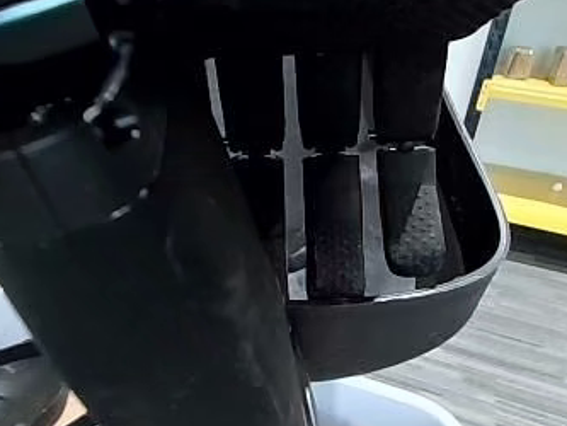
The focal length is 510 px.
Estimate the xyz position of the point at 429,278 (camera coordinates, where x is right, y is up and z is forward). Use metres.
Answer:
(0.031, -0.014, 0.110)

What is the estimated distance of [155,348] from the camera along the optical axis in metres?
0.07

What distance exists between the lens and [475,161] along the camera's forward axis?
124 millimetres

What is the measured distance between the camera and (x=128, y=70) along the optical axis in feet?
0.20

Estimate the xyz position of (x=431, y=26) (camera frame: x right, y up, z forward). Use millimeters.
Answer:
(19, 24, 69)

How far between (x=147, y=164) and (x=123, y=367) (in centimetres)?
3.2

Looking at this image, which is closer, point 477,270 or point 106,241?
point 106,241

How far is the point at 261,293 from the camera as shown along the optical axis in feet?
0.26

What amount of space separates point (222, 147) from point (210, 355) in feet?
0.10

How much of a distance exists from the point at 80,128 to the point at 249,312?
3.6 cm

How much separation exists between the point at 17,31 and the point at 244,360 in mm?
53

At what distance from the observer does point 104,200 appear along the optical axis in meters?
0.06

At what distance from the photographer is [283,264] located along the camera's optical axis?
0.323ft

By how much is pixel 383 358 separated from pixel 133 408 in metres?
0.05

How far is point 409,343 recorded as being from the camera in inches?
3.98

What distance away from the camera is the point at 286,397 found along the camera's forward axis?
0.09 meters

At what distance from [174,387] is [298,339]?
0.089ft

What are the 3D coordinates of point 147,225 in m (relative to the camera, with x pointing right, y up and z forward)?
(-0.017, -0.002, 0.065)

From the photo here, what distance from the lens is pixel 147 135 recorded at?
0.06 metres

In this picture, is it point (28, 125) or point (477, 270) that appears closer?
point (28, 125)
